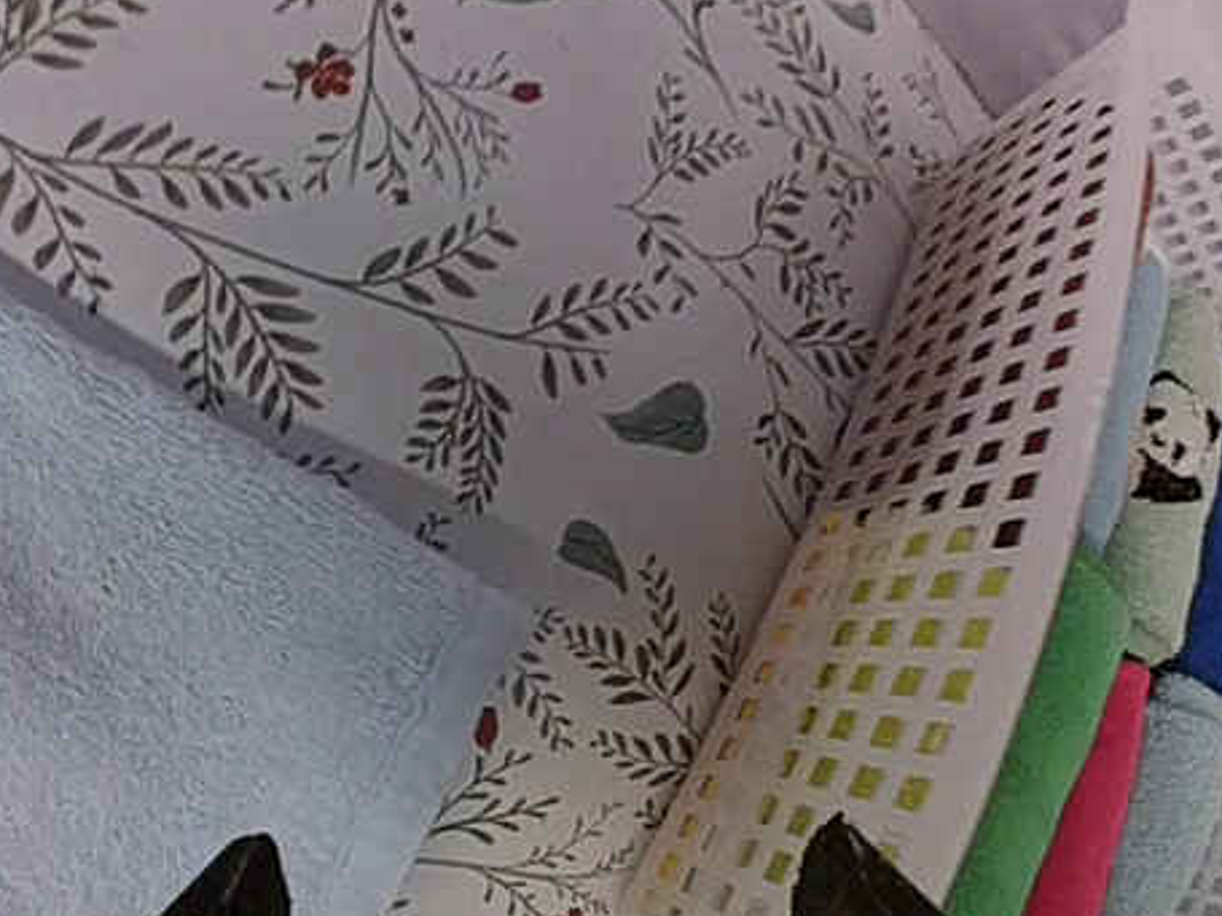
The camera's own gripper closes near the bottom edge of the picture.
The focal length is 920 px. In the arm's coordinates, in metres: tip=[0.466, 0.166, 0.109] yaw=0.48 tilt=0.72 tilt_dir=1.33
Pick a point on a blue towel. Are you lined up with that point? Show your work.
Blue towel: at (1215, 616)
Spot straight below the gripper: (300, 704)
Offset right in the image ≈ 0.298 m
Offset up in the image ≈ -0.014 m, after correcting for the viewing angle (in raw pixels, the point is above the landing spot)
Image right, in the arm's axes = (cos(yaw), sin(yaw)) = (cos(0.48), sin(0.48)) = (0.887, 0.462)
Image up, in the arm's axes = (-sin(yaw), cos(yaw)) = (-0.462, 0.887)
Move = offset right × image right + offset up × image up = 0.298 × (0.887, 0.462) + (-0.014) × (-0.462, 0.887) = (0.271, 0.125) m
New position = tip + move = (0.466, 0.166) + (0.271, 0.125) = (0.737, 0.291) m
Length of the move = √(0.271² + 0.125²) = 0.298 m
Lined up (within 0.02 m)? 0.298 ≥ 0.02, so no
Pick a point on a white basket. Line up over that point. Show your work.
White basket: at (893, 656)
Spot straight below the gripper: (300, 704)
Offset right in the image ≈ 0.098 m
Offset up in the image ≈ 0.008 m
Image right, in the arm's axes = (cos(yaw), sin(yaw)) = (cos(0.48), sin(0.48)) = (0.887, 0.462)
Image up, in the arm's axes = (-sin(yaw), cos(yaw)) = (-0.462, 0.887)
Move = offset right × image right + offset up × image up = 0.098 × (0.887, 0.462) + 0.008 × (-0.462, 0.887) = (0.083, 0.052) m
New position = tip + move = (0.466, 0.166) + (0.083, 0.052) = (0.549, 0.218) m
Length of the move = √(0.083² + 0.052²) = 0.098 m
Lined up before the move (within 0.02 m)? 0.098 ≥ 0.02, so no
